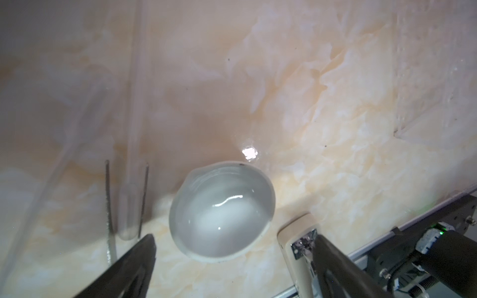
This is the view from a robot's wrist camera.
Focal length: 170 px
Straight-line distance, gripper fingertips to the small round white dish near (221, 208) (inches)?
1.1 inches
